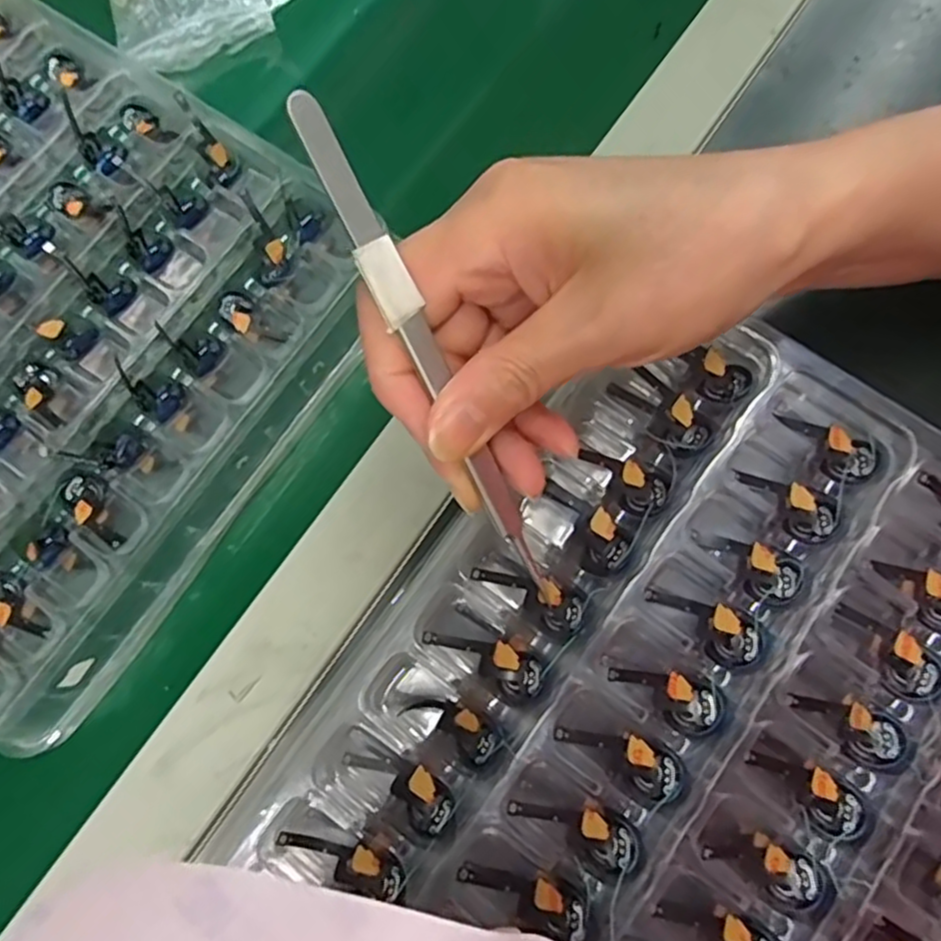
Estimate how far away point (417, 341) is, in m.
0.181
